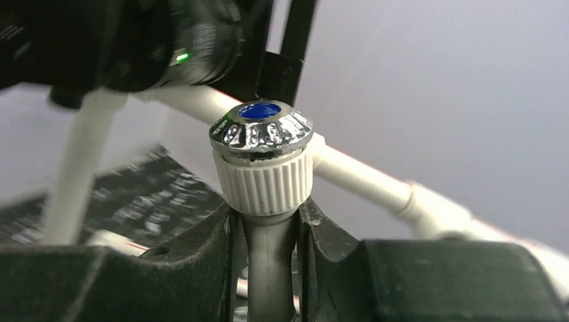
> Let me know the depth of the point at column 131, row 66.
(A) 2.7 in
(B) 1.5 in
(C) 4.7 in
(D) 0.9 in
(C) 4.7 in
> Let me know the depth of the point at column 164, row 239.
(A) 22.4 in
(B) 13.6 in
(A) 22.4 in
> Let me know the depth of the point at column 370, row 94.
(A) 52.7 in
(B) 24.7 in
(B) 24.7 in
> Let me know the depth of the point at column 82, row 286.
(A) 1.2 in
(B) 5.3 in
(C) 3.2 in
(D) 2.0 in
(A) 1.2 in
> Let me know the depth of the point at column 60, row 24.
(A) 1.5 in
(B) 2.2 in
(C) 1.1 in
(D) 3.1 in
(D) 3.1 in
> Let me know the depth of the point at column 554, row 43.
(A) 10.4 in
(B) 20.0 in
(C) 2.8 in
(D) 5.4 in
(B) 20.0 in
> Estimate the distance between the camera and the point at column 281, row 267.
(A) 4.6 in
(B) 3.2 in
(A) 4.6 in
